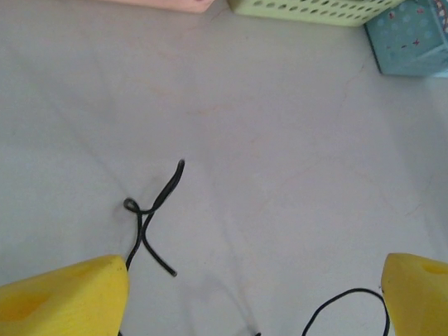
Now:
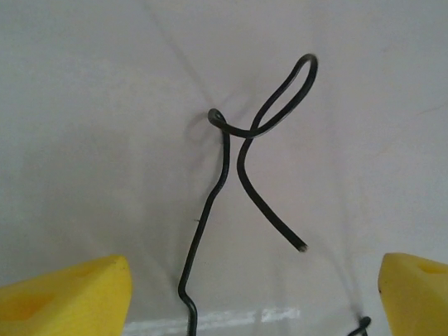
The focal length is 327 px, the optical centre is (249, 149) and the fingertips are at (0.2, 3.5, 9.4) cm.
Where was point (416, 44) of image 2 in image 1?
[277, 133]
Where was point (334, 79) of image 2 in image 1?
[215, 165]
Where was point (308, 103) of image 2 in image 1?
[197, 186]
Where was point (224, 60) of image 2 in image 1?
[135, 165]
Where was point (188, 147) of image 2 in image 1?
[114, 226]
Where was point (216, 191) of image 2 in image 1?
[132, 254]
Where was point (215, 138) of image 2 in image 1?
[131, 218]
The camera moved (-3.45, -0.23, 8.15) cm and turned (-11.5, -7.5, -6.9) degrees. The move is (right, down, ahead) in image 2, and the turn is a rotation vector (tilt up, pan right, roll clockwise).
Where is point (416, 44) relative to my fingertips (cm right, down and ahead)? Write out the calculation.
Match in image 1: (277, 133)
Lens distortion: small
Corrected for the turn = (277, 133) rotated by (11.5, 7.5, 6.9) degrees = (328, 71)
Parallax in x = 328 - 416 = -88 px
Pixels from centre = 328 - 249 = 79 px
Depth = (focal length * move right - pixels from centre * move ahead) / parallax = (327 * (-3.45) - 79 * 8.15) / (-88) = (-1128.15 - 643.85) / (-88) = -1772 / (-88) = 20.1 cm
Right of the camera = (x - centre x) * depth / focal length = (416 - 249) * 20.1 / 327 = 10.3 cm
Down from the camera = (y - centre y) * depth / focal length = (44 - 149) * 20.1 / 327 = -6.5 cm
From the fingertips = (right, down, depth) - fingertips = (10.3, -6.5, 20.1) - (0.2, 3.5, 9.4) = (10.1, -10.0, 10.7) cm
Between the fingers? no
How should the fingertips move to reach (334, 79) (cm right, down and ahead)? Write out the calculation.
Match in image 1: (215, 165)
Lens distortion: small
Corrected for the turn = (215, 165) rotated by (11.5, 7.5, 6.9) degrees = (260, 97)
Parallax in x = 260 - 334 = -74 px
Pixels from centre = 260 - 249 = 11 px
Depth = (focal length * move right - pixels from centre * move ahead) / parallax = (327 * (-3.45) - 11 * 8.15) / (-74) = (-1128.15 - 89.65) / (-74) = -1217.8 / (-74) = 16.5 cm
Right of the camera = (x - centre x) * depth / focal length = (334 - 249) * 16.5 / 327 = 4.3 cm
Down from the camera = (y - centre y) * depth / focal length = (79 - 149) * 16.5 / 327 = -3.5 cm
From the fingertips = (right, down, depth) - fingertips = (4.3, -3.5, 16.5) - (0.2, 3.5, 9.4) = (4.1, -7.0, 7.1) cm
Between the fingers? no
